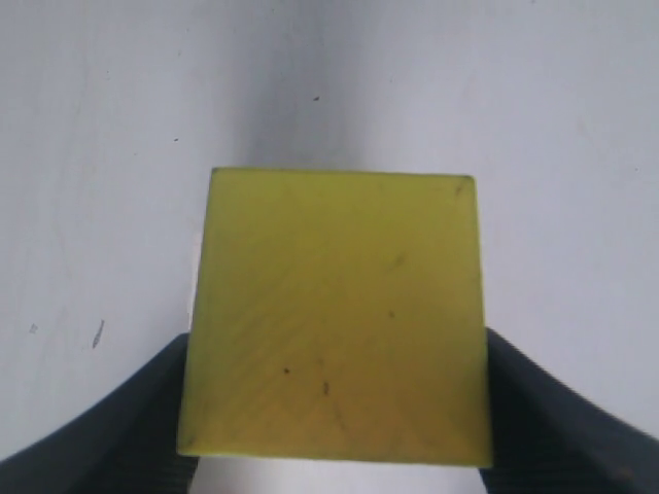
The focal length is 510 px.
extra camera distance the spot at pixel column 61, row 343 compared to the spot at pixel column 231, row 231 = 6 inches
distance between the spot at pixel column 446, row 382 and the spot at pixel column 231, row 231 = 2 inches
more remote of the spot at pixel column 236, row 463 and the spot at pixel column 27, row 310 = the spot at pixel column 27, row 310
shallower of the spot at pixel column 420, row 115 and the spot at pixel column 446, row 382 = the spot at pixel column 446, row 382
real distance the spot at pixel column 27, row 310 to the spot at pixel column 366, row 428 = 10 inches
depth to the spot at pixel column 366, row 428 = 3 inches
